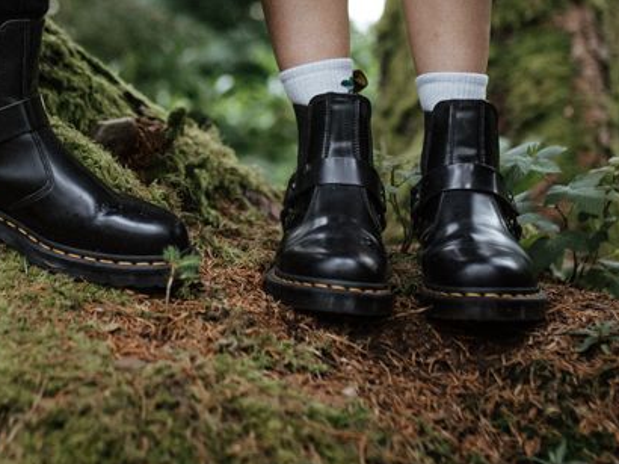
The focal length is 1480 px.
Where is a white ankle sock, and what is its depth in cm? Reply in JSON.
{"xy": [317, 79], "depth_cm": 131.5}
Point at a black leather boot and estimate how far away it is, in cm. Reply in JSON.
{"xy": [3, 162], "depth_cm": 123.6}
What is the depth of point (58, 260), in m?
1.22
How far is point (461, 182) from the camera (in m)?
1.25
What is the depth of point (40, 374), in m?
1.07
